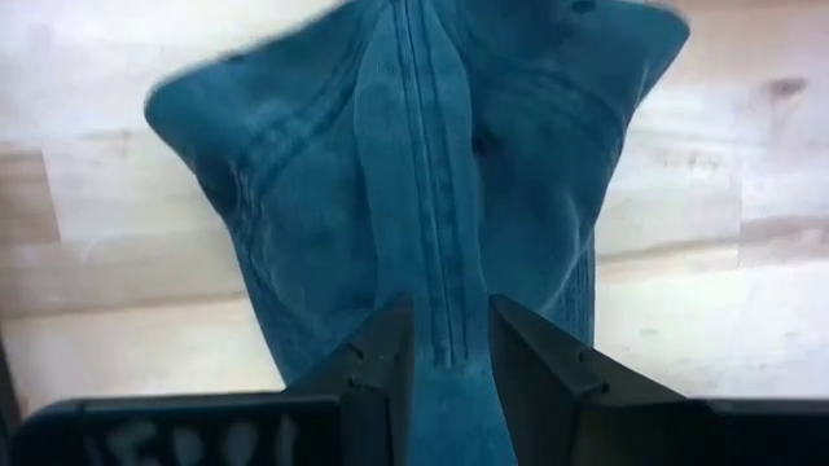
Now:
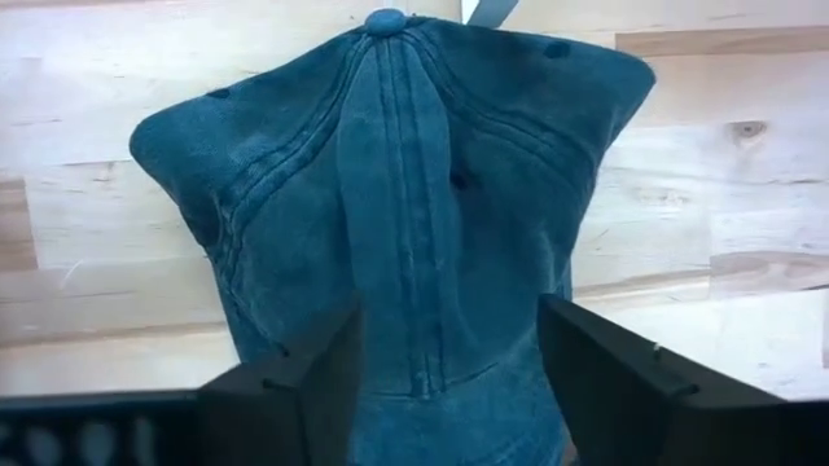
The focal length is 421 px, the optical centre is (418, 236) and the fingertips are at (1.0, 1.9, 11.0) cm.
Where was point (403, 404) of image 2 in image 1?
[426, 372]
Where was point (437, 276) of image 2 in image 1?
[459, 240]
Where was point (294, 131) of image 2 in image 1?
[311, 95]
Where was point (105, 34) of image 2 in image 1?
[111, 0]
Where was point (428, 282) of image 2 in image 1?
[450, 246]
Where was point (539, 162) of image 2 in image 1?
[564, 123]
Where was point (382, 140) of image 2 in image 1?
[401, 103]
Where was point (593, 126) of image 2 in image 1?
[623, 83]
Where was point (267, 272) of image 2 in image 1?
[287, 239]
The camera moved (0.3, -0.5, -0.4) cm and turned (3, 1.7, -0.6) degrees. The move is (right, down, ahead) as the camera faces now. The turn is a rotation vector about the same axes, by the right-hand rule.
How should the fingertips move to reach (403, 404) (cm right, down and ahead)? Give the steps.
Match in image 1: (426, 372)
Lens distortion: small
With the camera's turn undone = (426, 372) rotated by (-3, -1.7, 0.6) degrees = (412, 397)
Shift in x = 412 − 403 = 9 px, too small to triangulate
Depth by eye ≈ 17.6 cm
Right of the camera = (x − centre x) × depth ÷ focal length = (403 − 418) × 17.6 ÷ 421 = -0.6 cm
Down from the camera = (y − centre y) × depth ÷ focal length = (404 − 236) × 17.6 ÷ 421 = 7.0 cm
From the fingertips = (right, down, depth) − fingertips = (-0.6, 7.0, 17.6) − (1.0, 1.9, 11.0) = (-1.6, 5.1, 6.6) cm
Between the fingers? no
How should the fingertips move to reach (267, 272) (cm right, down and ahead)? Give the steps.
Match in image 1: (287, 239)
Lens distortion: small
With the camera's turn undone = (287, 239) rotated by (-3, -1.7, 0.6) degrees = (273, 260)
Shift in y = 260 − 272 = -12 px
Pixels from centre = 260 − 236 = 24 px
Depth = (focal length × move down − pixels from centre × move ahead) ÷ shift = (421 × (-0.5) − 24 × (-0.4)) ÷ (-12) = (-210.5 − (-9.6)) ÷ (-12) = -200.9 ÷ (-12) = 16.7 cm
Right of the camera = (x − centre x) × depth ÷ focal length = (267 − 418) × 16.7 ÷ 421 = -6.0 cm
Down from the camera = (y − centre y) × depth ÷ focal length = (272 − 236) × 16.7 ÷ 421 = 1.4 cm
From the fingertips = (right, down, depth) − fingertips = (-6.0, 1.4, 16.7) − (1.0, 1.9, 11.0) = (-7.0, -0.5, 5.7) cm
Between the fingers? no
